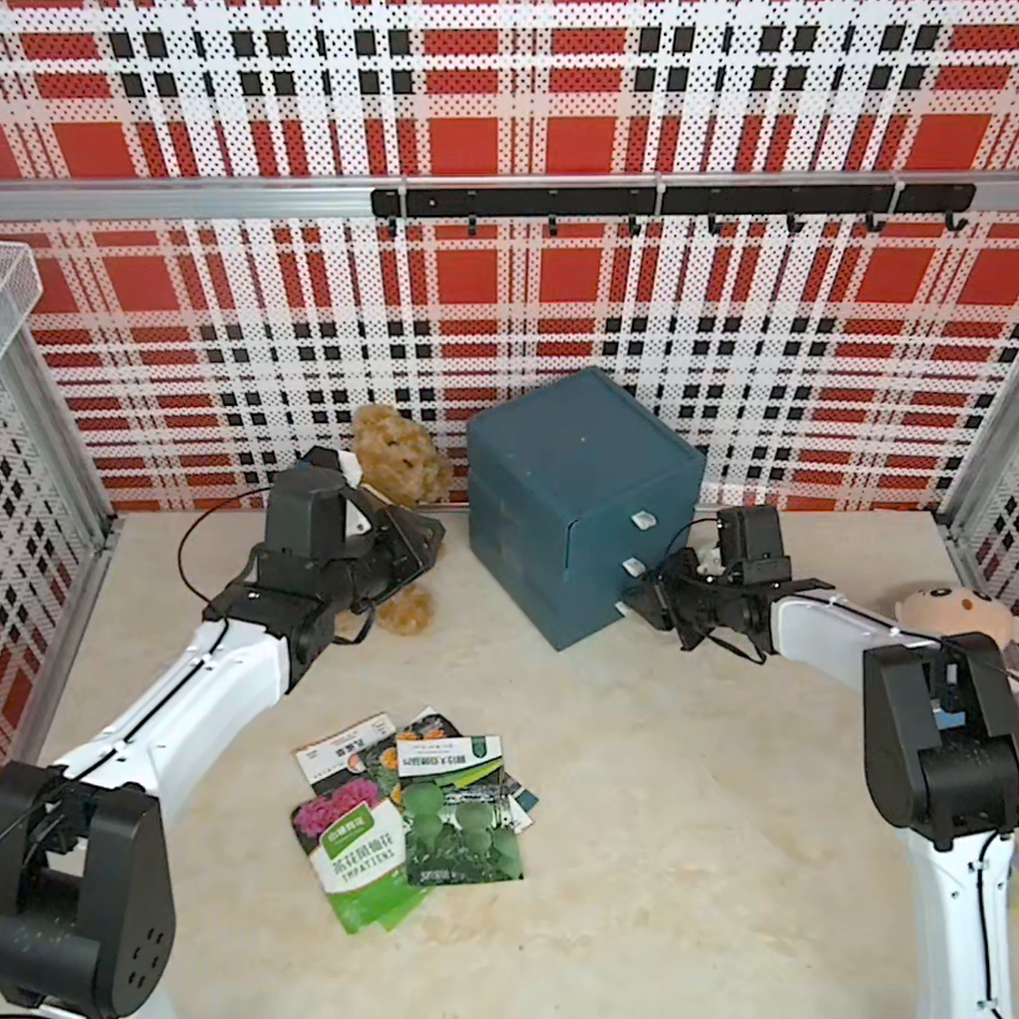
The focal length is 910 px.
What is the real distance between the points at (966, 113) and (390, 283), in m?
0.601
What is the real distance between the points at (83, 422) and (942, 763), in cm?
105.7
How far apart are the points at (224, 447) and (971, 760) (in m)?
0.960
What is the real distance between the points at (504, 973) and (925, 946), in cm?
37.7
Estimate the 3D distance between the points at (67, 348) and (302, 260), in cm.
31.7
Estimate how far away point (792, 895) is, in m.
0.907
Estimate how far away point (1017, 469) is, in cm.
115.9
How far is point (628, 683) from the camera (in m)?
1.063
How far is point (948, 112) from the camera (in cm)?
87.5
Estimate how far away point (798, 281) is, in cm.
103.0
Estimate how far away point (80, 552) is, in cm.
125.6
